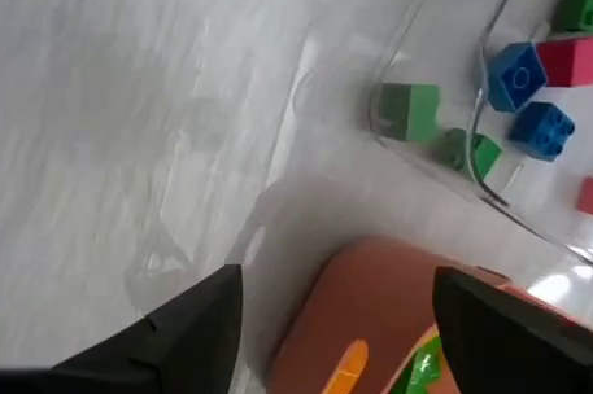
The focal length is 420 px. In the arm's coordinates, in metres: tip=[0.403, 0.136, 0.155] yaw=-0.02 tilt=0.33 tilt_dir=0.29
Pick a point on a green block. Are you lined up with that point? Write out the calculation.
Green block: pixel (408, 103)
Going straight down, the gripper lands at: (235, 186)
Gap right in the image ≈ 0.098 m
Gap up in the image ≈ 0.049 m
Image right, in the arm's axes = (cos(yaw), sin(yaw)) = (cos(-0.02), sin(-0.02)) = (1.000, -0.020)
Image up, in the arm's axes = (-sin(yaw), cos(yaw)) = (0.020, 1.000)
Move = gap right × image right + gap up × image up = 0.098 × (1.000, -0.020) + 0.049 × (0.020, 1.000) = (0.099, 0.047) m
Target = tip + move = (0.403, 0.136) + (0.099, 0.047) = (0.502, 0.183) m
Length of the move = √(0.099² + 0.047²) = 0.110 m
Lined up (within 0.02 m)? 0.110 ≥ 0.02, so no
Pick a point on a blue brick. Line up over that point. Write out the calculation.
Blue brick: pixel (518, 77)
Going straight down, the gripper lands at: (235, 186)
Gap right in the image ≈ 0.190 m
Gap up in the image ≈ 0.066 m
Image right, in the arm's axes = (cos(yaw), sin(yaw)) = (cos(-0.02), sin(-0.02)) = (1.000, -0.020)
Image up, in the arm's axes = (-sin(yaw), cos(yaw)) = (0.020, 1.000)
Move = gap right × image right + gap up × image up = 0.190 × (1.000, -0.020) + 0.066 × (0.020, 1.000) = (0.191, 0.062) m
Target = tip + move = (0.403, 0.136) + (0.191, 0.062) = (0.594, 0.198) m
Length of the move = √(0.191² + 0.062²) = 0.201 m
Lined up before moving (within 0.02 m)? 0.201 ≥ 0.02, so no
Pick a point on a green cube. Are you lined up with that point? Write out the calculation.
Green cube: pixel (450, 141)
Going straight down, the gripper lands at: (235, 186)
Gap right in the image ≈ 0.156 m
Gap up in the image ≈ 0.022 m
Image right, in the arm's axes = (cos(yaw), sin(yaw)) = (cos(-0.02), sin(-0.02)) = (1.000, -0.020)
Image up, in the arm's axes = (-sin(yaw), cos(yaw)) = (0.020, 1.000)
Move = gap right × image right + gap up × image up = 0.156 × (1.000, -0.020) + 0.022 × (0.020, 1.000) = (0.156, 0.019) m
Target = tip + move = (0.403, 0.136) + (0.156, 0.019) = (0.559, 0.155) m
Length of the move = √(0.156² + 0.019²) = 0.157 m
Lined up (within 0.02 m)? 0.157 ≥ 0.02, so no
